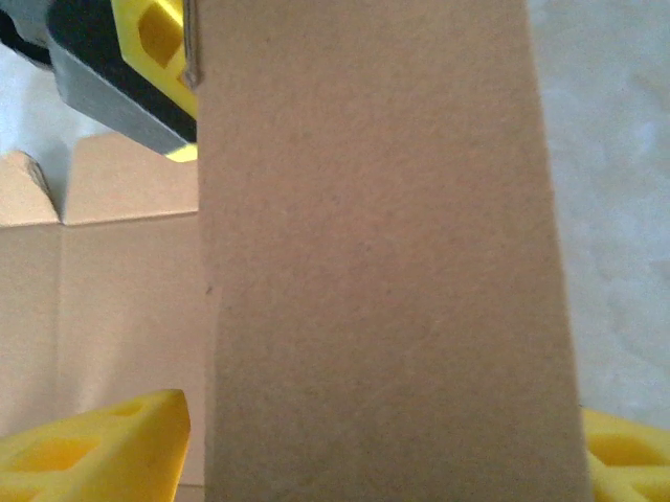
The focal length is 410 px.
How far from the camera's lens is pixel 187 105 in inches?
3.83

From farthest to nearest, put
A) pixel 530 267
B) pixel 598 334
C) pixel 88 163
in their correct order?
pixel 88 163
pixel 598 334
pixel 530 267

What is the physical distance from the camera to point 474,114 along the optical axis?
59 mm

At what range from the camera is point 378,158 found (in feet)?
0.195

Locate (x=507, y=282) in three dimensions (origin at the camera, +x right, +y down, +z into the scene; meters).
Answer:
(0.023, 0.004, 0.056)

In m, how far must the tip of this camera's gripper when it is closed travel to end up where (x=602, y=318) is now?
0.153

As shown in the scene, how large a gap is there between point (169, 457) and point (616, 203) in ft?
0.682

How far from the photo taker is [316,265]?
2.33 inches

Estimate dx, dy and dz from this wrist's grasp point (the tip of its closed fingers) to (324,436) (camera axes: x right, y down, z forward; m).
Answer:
(-0.002, -0.010, -0.036)

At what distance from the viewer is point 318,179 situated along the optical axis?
6.0cm

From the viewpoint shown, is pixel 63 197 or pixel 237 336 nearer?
pixel 237 336

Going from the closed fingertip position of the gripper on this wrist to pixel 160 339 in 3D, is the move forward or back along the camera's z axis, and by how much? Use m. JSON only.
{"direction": "forward", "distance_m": 0.130}

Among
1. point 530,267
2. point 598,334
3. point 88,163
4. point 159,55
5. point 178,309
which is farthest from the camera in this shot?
point 88,163

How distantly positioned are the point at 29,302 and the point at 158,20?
223mm

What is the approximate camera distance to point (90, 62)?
81 millimetres

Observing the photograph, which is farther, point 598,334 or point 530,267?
point 598,334

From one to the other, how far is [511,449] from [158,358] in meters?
0.209

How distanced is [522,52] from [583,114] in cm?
16.9

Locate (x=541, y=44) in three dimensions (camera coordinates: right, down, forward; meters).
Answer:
(0.104, -0.106, 0.205)

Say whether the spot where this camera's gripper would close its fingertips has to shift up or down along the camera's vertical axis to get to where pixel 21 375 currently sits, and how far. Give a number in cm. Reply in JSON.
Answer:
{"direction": "down", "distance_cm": 3.5}

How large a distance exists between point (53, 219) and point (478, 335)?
26.8cm

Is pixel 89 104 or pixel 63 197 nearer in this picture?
pixel 89 104

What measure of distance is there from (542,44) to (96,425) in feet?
0.788

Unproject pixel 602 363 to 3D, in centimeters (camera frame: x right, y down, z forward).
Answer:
(12.1, 4.9, 18.4)

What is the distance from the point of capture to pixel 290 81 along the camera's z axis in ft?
0.205

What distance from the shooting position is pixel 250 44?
0.064 metres

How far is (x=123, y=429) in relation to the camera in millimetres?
71
